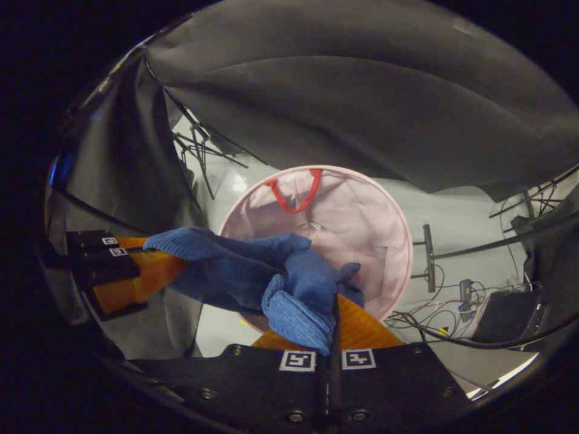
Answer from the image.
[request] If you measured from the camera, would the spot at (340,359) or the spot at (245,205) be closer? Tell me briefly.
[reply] The spot at (340,359).
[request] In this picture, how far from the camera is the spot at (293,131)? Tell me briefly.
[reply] Close to 576 mm.
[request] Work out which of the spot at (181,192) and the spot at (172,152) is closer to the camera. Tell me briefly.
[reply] The closer one is the spot at (172,152).
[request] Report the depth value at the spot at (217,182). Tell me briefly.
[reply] The depth is 990 mm.
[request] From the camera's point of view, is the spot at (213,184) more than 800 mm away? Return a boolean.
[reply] true
